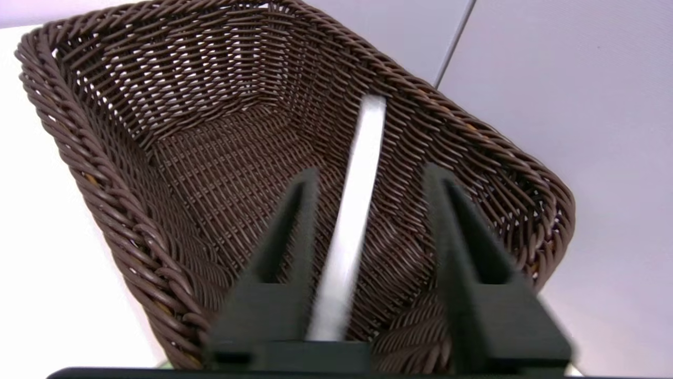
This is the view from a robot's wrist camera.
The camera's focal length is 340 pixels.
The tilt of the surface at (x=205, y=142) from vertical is 85 degrees.
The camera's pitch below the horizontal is 49 degrees.
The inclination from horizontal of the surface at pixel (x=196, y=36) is 79 degrees.
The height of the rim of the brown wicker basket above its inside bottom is 9.4 centimeters.
